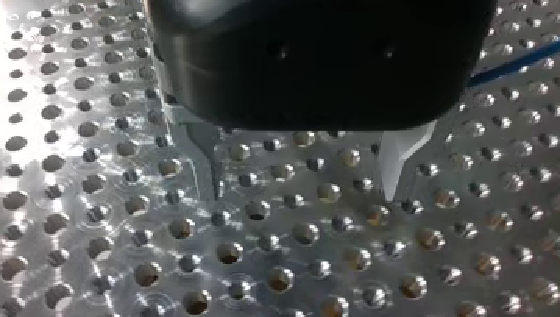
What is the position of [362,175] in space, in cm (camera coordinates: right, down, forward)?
(3.3, 0.7, 18.8)

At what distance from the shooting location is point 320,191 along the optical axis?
18.3cm

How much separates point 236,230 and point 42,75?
4.70 inches

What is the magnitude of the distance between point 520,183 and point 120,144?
160 mm

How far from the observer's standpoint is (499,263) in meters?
0.169

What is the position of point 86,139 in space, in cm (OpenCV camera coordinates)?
(-7.9, -0.8, 19.3)

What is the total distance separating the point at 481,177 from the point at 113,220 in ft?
0.468

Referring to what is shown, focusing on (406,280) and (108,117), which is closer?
(406,280)

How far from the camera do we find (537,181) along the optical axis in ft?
0.624

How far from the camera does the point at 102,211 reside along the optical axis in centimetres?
17.3

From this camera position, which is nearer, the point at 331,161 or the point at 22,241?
the point at 22,241

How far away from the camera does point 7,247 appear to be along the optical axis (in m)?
0.163

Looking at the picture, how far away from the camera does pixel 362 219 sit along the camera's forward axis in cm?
17.7

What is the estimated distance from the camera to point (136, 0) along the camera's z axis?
0.821ft

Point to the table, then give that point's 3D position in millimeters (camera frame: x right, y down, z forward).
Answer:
(50,197), at (-86, 15, 176)

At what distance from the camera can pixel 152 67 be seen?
22.0 centimetres

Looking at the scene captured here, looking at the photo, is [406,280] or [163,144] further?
[163,144]
